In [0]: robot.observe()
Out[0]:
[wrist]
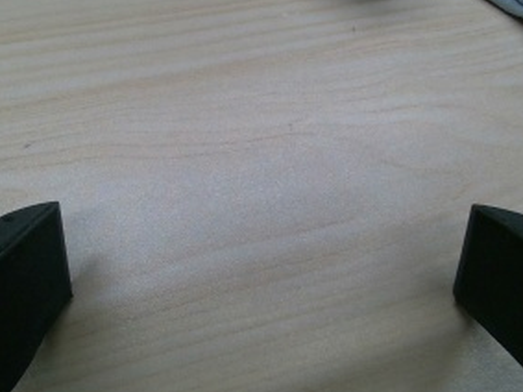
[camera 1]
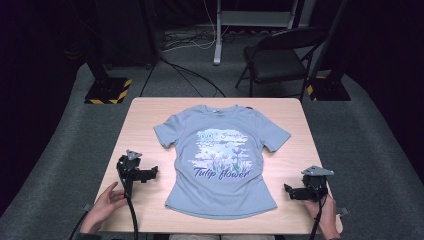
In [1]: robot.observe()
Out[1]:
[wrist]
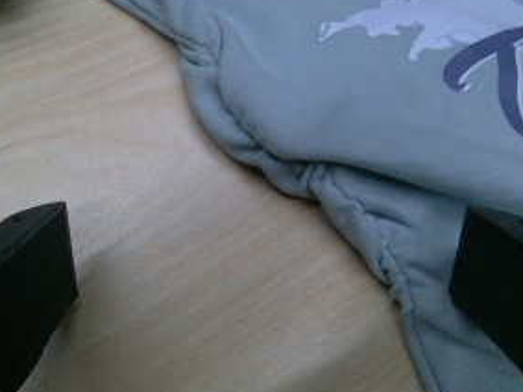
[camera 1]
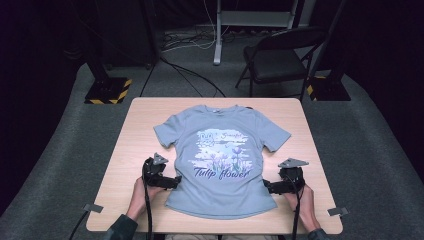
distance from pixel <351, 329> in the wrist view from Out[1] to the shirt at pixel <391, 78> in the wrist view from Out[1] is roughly seven centimetres
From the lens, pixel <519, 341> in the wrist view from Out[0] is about eight centimetres away.
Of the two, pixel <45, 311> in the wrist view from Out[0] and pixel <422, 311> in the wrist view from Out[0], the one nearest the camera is pixel <45, 311> in the wrist view from Out[0].
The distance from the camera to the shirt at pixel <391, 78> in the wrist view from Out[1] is twelve centimetres.
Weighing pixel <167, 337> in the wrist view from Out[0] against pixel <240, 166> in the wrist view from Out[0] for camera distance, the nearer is pixel <167, 337> in the wrist view from Out[0].
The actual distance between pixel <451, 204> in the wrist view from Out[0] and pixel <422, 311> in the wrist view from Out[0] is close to three centimetres.
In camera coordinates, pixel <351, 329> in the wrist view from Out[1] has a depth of ten centimetres.
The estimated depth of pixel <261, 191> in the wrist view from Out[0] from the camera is eleven centimetres.
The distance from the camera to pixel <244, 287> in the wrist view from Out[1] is ten centimetres.
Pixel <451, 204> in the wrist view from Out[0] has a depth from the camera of eleven centimetres.
